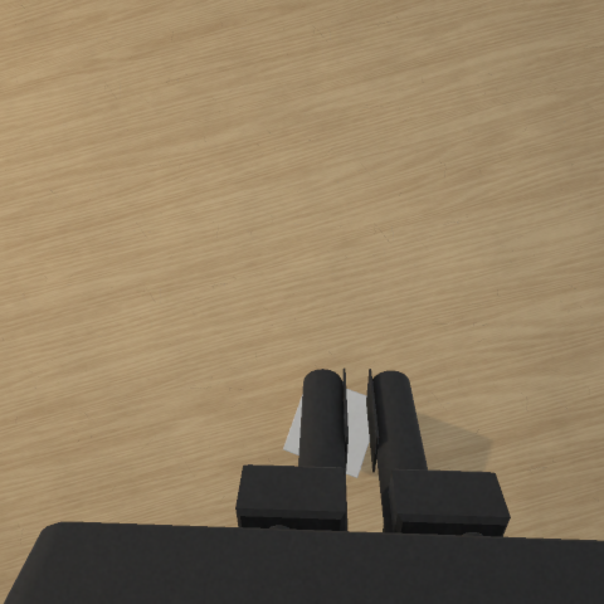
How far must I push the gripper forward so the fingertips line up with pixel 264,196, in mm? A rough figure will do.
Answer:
320 millimetres
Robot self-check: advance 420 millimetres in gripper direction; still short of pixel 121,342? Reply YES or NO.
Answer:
NO
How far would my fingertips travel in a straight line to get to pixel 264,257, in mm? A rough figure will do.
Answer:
306 millimetres
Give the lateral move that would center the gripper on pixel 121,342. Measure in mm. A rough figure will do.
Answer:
left by 187 millimetres
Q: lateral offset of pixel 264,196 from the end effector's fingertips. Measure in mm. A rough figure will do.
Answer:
left by 64 millimetres
